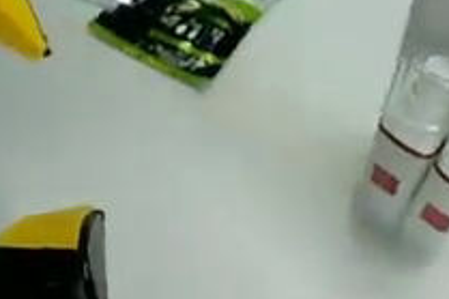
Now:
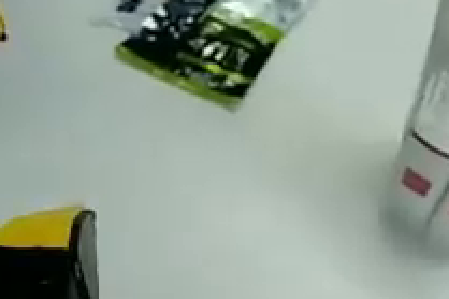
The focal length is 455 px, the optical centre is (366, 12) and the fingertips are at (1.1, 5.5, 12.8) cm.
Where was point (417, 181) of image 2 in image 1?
[386, 179]
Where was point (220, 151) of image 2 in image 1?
[188, 137]
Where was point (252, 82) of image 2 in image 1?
[224, 63]
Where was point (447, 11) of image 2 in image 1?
out of view
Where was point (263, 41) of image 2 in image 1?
[239, 20]
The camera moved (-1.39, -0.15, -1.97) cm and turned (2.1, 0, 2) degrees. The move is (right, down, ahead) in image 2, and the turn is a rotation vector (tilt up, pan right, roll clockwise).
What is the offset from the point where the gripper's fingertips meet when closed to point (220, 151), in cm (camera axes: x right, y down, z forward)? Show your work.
Same point in image 1: (188, 137)
Lens distortion: too large to triangulate
Depth ≈ 27.4 cm
Right of the camera ≈ -9.5 cm
Down from the camera ≈ 9.0 cm
Offset = (right, down, depth) − fingertips = (-9.5, 9.0, 27.4) − (1.1, 5.5, 12.8) = (-10.6, 3.5, 14.6) cm
Would the fingertips close on that exact spot? no
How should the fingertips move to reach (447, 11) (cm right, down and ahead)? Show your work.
Same point in image 1: out of view, so can't triangulate
Depth ≈ 21.6 cm
Right of the camera = (x − centre x) × depth / focal length = (447 − 366) × 21.6 / 455 = 3.8 cm
Down from the camera = (y − centre y) × depth / focal length = (11 − 12) × 21.6 / 455 = 0.0 cm
Offset = (right, down, depth) − fingertips = (3.8, 0.0, 21.6) − (1.1, 5.5, 12.8) = (2.7, -5.5, 8.8) cm
Would the fingertips close on that exact spot? no
